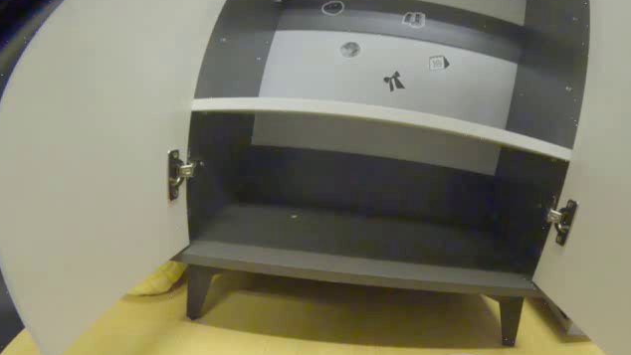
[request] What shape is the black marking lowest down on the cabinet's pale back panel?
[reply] A bow or ribbon
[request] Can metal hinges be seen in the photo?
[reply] Yes, one on each side
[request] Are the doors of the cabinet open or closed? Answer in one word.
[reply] Open
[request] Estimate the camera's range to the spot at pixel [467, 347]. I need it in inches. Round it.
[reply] 13
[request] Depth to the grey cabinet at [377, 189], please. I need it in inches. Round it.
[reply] 23
